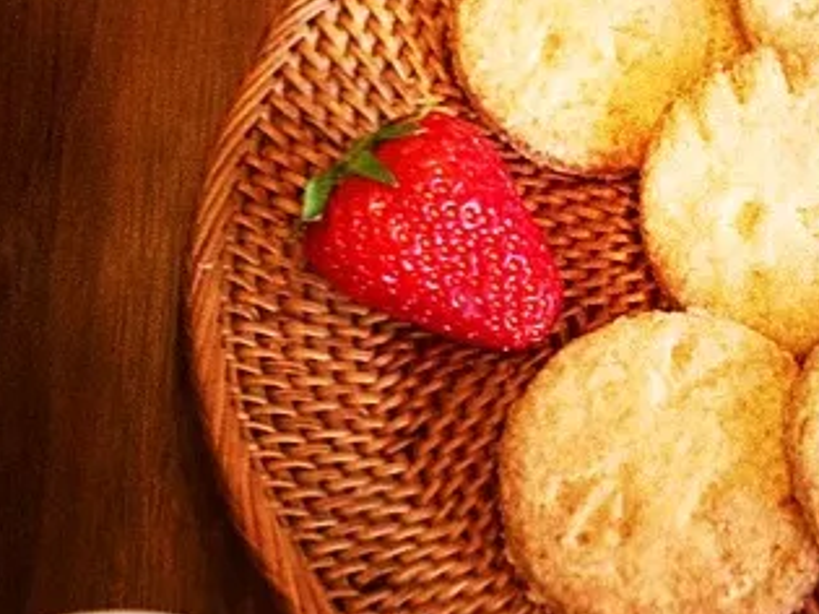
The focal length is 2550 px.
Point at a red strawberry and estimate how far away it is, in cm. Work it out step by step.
Pixel: (435, 235)
Edge pixels: (334, 167), (557, 318)
Size in pixels = √((557 - 334)² + (318 - 167)²) = 269 px
True size ≈ 4.6 cm
Distance from the camera = focal length · true size / size in pixels = 2550 · 4.6 / 269 = 43.6 cm
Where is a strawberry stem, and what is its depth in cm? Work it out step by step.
Pixel: (357, 167)
Edge pixels: (302, 214), (417, 120)
Size in pixels = √((417 - 302)² + (214 - 120)²) = 149 px
True size ≈ 2.5 cm
Distance from the camera = focal length · true size / size in pixels = 2550 · 2.5 / 149 = 42.8 cm
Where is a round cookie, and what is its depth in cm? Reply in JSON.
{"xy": [659, 487], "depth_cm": 42.2}
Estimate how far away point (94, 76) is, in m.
0.489
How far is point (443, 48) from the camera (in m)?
0.467
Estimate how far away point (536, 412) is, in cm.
43.4
